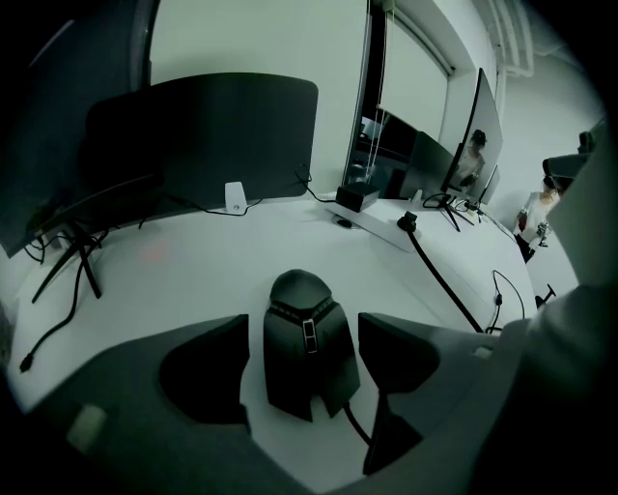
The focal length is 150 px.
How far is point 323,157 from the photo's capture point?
48.8 cm

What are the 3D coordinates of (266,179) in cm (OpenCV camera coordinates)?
(-8.6, -13.6, 27.6)

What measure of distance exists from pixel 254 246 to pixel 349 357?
17.9cm

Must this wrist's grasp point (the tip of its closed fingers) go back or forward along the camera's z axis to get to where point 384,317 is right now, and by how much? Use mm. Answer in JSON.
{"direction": "back", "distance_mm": 20}

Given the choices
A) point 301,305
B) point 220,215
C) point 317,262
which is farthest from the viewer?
point 220,215

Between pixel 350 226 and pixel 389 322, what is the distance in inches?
8.49

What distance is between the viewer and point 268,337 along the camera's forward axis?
96 millimetres

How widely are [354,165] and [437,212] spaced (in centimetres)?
43.5

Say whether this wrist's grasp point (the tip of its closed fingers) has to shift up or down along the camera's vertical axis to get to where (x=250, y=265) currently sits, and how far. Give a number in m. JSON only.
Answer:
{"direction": "up", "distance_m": 0.029}

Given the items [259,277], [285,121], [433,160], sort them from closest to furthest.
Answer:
[259,277] < [285,121] < [433,160]

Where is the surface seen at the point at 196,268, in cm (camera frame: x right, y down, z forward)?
(-14.4, 2.9, 16.0)

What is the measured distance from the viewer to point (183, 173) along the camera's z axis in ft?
0.655

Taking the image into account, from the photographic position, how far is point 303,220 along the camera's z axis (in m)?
0.276

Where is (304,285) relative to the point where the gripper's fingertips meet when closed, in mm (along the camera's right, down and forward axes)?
(-11, -19, 14)

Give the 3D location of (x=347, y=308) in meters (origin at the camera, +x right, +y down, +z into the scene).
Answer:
(0.041, 0.066, 0.143)

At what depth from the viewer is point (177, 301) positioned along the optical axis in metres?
0.122

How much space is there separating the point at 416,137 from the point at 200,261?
63.2cm

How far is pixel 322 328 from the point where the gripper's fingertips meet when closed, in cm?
1.4

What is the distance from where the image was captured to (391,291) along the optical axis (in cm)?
16.5

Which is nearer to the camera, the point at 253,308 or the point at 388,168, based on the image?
the point at 253,308

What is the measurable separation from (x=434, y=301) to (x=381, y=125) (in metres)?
0.787

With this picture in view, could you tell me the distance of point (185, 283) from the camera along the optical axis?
0.461 ft

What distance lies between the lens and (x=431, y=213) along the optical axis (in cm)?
44.5

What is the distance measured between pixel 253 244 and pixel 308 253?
0.083 m

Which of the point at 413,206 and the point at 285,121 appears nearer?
the point at 285,121

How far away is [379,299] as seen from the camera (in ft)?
0.509

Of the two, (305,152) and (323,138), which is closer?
(305,152)
